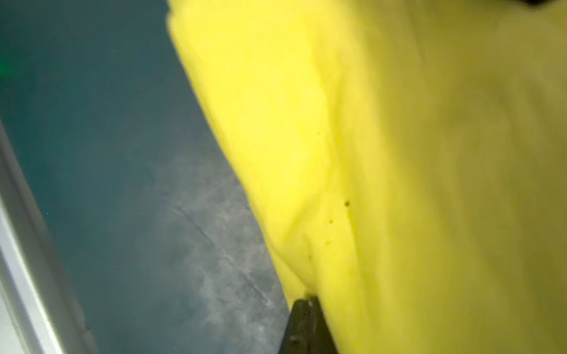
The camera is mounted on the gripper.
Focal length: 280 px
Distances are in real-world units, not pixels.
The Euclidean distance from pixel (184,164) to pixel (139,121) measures 0.033 metres.
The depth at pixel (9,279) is 0.159 metres.
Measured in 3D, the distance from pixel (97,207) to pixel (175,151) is 0.050 metres.
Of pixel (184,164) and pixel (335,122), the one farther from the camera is pixel (184,164).
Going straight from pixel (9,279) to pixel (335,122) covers 0.189 metres.
